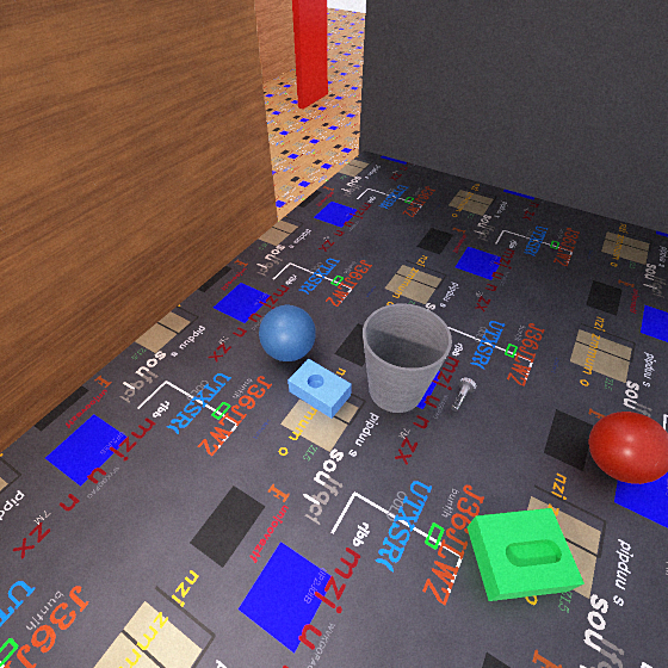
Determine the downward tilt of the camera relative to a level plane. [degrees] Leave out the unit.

49

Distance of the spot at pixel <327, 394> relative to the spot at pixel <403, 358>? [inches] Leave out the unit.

4

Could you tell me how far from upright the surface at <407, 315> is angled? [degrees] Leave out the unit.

8

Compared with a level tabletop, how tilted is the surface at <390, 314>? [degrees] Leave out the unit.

81

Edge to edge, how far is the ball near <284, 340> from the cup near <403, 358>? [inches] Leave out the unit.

3

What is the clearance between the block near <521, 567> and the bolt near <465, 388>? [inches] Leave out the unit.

5

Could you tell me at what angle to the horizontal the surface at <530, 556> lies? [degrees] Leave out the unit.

0

